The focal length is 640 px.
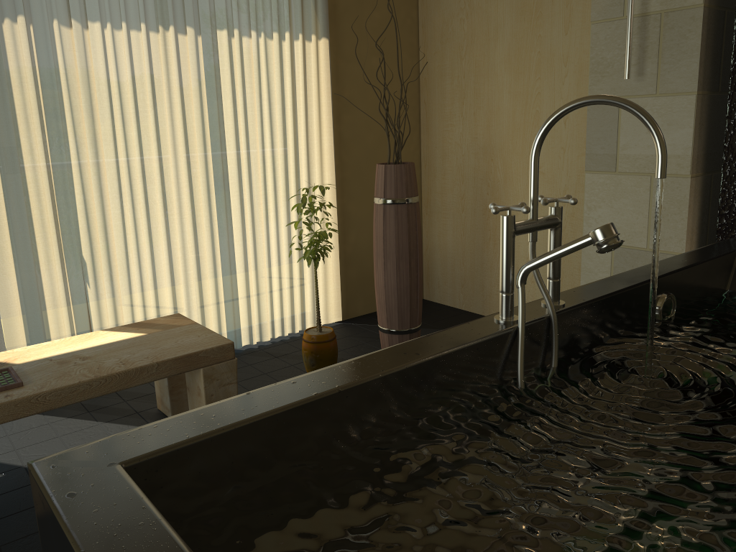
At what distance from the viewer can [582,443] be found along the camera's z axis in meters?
1.07

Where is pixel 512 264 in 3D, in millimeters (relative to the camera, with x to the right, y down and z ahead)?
(299, -3, 1323)

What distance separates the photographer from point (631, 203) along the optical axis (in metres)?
2.66

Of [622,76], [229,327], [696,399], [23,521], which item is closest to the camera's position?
[696,399]

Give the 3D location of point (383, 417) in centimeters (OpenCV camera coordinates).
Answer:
(3, 26, 111)

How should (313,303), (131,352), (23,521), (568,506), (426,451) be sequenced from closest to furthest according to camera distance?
1. (568,506)
2. (426,451)
3. (23,521)
4. (131,352)
5. (313,303)

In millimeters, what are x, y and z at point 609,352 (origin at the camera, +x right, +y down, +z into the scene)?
(548, 196, 1448)

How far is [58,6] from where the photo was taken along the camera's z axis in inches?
103

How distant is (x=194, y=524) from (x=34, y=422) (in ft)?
7.01

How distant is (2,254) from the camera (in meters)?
2.63

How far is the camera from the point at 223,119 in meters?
3.14

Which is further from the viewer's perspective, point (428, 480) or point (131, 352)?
point (131, 352)

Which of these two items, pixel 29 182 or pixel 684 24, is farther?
pixel 29 182

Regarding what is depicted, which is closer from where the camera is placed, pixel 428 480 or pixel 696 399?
pixel 428 480

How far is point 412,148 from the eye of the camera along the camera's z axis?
401cm

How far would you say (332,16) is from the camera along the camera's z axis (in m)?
3.50

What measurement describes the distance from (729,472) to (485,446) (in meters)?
0.36

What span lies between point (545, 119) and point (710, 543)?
2.77 m

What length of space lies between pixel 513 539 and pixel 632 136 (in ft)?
7.14

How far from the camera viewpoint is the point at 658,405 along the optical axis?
1.19m

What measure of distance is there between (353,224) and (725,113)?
2.01 metres

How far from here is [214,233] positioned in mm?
3207

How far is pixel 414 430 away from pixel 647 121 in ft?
2.40
